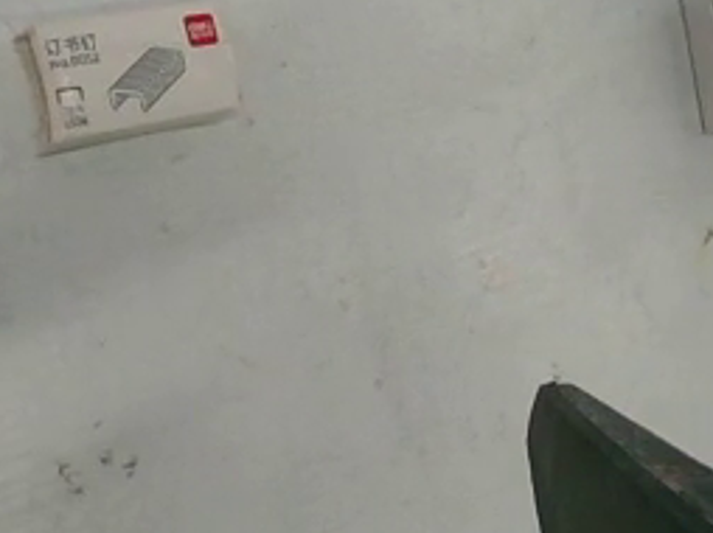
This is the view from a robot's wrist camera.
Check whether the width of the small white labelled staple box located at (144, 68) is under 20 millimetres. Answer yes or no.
no
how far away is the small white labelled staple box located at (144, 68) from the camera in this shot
The camera is 28.3 centimetres from the small white labelled staple box located at (144, 68).
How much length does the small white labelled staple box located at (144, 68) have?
5.1 centimetres, roughly.
